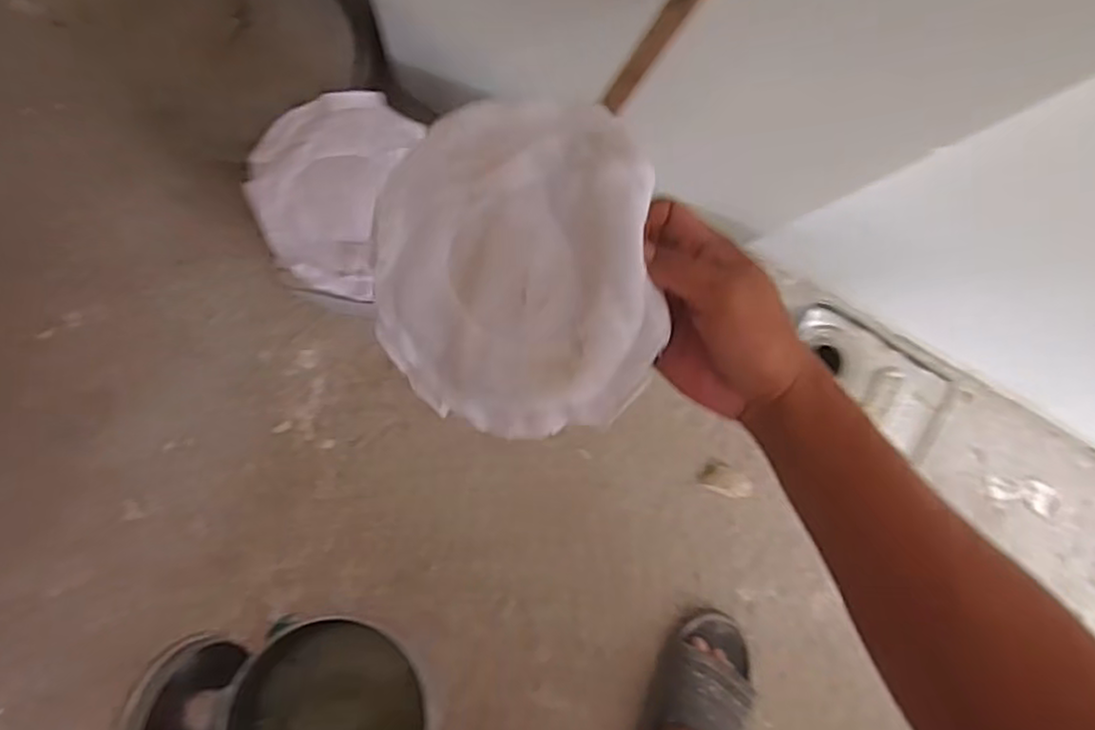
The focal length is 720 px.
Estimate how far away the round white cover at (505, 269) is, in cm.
38.3
